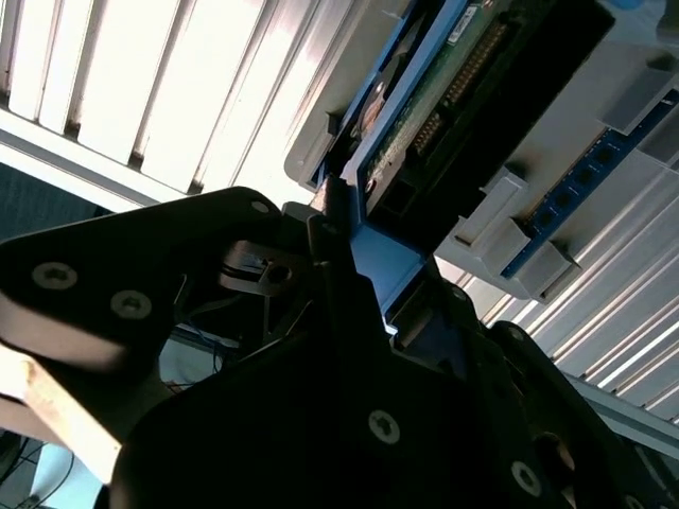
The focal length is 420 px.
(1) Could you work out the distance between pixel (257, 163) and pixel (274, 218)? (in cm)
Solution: 16.2 cm
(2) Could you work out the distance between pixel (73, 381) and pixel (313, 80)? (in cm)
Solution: 21.1 cm
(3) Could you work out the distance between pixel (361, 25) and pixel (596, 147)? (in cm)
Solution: 15.4 cm
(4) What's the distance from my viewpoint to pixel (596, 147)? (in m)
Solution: 0.245 m
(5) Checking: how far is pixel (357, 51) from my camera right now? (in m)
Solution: 0.226 m
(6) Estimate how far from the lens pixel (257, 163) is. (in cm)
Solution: 26.4 cm
